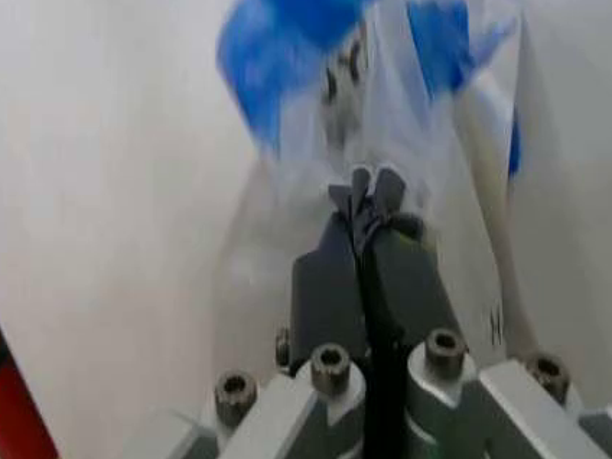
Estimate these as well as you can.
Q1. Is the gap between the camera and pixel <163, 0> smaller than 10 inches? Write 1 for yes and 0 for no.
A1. 0

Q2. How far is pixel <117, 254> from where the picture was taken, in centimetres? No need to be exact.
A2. It's 67 centimetres away.

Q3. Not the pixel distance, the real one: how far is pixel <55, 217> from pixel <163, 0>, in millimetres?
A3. About 327 millimetres apart.

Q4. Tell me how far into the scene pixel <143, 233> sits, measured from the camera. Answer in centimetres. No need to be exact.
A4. Maybe 64 centimetres.

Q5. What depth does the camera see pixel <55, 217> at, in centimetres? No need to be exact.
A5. Somewhere near 69 centimetres.

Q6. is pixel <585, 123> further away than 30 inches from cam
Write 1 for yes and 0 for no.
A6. 0

